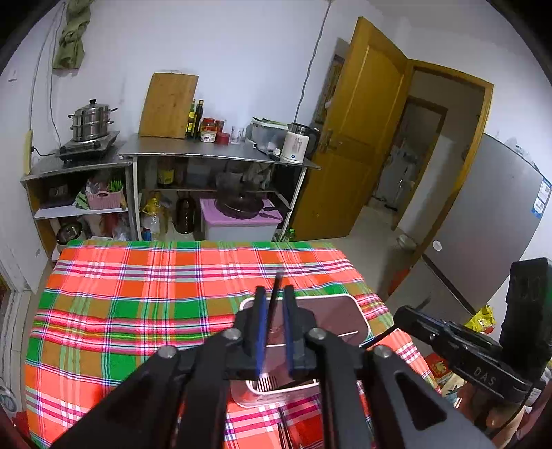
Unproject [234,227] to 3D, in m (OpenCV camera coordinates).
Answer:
(-0.240, -0.058, 1.302)

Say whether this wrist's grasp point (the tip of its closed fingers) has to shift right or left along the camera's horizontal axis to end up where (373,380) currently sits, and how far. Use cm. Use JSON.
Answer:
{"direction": "right", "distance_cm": 3.4}

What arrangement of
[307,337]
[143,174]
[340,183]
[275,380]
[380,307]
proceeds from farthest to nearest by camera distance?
1. [340,183]
2. [143,174]
3. [380,307]
4. [275,380]
5. [307,337]

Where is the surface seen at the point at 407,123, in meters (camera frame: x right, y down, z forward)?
(2.250, -1.903, 2.635)

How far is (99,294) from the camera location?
276 mm

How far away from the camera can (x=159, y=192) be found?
1294mm

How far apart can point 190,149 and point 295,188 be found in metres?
0.73

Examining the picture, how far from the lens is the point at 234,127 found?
126.3cm

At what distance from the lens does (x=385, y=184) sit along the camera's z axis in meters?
3.33

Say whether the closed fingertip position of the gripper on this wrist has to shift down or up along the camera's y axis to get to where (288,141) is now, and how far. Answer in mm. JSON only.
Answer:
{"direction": "up", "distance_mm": 607}

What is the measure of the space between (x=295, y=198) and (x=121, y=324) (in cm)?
129.7

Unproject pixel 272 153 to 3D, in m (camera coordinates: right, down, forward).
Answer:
(-0.007, -0.528, 1.270)

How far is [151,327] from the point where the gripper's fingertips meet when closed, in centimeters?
25.6

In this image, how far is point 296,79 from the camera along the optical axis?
1.28 meters

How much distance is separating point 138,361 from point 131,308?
9.9 centimetres

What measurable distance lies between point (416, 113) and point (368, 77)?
2.18 m

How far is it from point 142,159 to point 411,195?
3075mm

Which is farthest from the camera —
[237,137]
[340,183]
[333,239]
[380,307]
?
[333,239]

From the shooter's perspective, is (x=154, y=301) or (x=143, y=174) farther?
(x=143, y=174)

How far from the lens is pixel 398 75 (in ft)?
3.75

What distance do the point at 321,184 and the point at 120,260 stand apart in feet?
4.74

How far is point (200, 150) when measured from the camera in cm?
102.6

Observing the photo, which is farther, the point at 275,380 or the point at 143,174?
the point at 143,174

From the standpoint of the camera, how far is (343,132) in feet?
4.37

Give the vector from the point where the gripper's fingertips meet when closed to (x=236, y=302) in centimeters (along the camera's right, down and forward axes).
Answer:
(-6.5, 8.0, 23.0)

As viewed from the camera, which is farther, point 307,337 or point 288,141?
point 288,141

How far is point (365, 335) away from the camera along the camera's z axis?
220mm
